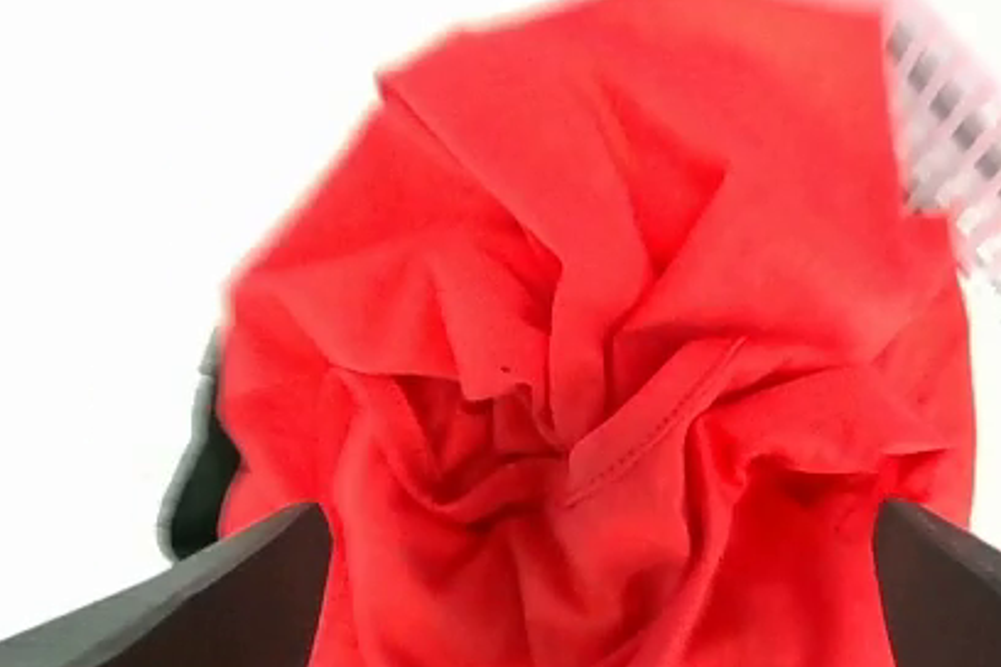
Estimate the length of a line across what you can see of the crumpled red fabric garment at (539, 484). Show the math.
Physical size ≈ 19.0 cm
Edges: (234, 484), (970, 484)
Size in pixels = 970 - 234 = 736 px
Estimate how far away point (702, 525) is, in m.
0.206
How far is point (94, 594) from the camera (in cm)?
38.1
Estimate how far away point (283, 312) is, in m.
0.246
